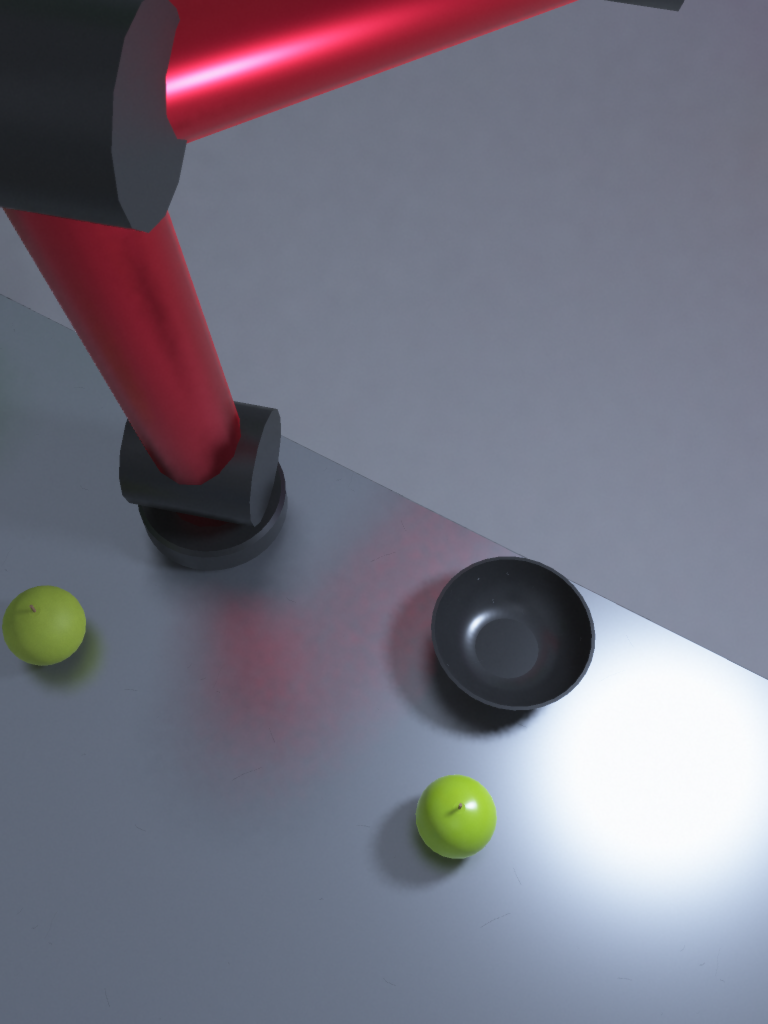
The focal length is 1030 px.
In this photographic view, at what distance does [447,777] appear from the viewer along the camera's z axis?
806mm

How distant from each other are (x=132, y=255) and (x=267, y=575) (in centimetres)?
43.8

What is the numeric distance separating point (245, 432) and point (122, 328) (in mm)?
250

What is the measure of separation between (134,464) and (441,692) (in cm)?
32.2

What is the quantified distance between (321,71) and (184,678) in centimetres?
52.5

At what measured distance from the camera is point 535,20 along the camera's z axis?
2426mm

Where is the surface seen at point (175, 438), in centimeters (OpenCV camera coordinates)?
(-15.1, -5.3, 74.7)

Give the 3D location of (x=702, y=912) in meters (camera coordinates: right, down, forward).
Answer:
(0.249, 0.313, 0.806)

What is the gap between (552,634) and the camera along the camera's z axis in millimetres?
903

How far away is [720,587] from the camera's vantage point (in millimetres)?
1742

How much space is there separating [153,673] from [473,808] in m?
0.298

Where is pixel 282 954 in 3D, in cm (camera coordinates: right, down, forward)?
(-7.7, 33.7, 78.4)

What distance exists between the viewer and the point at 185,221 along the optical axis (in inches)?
82.67

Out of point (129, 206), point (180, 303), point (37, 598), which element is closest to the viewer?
point (129, 206)

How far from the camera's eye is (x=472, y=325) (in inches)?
78.44

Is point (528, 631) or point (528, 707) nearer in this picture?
point (528, 707)

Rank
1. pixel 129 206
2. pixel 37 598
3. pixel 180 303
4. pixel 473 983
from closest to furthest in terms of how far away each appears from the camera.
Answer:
1. pixel 129 206
2. pixel 180 303
3. pixel 473 983
4. pixel 37 598

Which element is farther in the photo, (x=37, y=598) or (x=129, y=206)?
(x=37, y=598)

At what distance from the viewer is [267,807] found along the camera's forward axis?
2.740 feet

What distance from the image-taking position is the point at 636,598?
1.728 m

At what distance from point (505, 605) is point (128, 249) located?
503 mm

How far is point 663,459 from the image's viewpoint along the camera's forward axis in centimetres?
185.9

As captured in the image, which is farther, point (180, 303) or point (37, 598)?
point (37, 598)
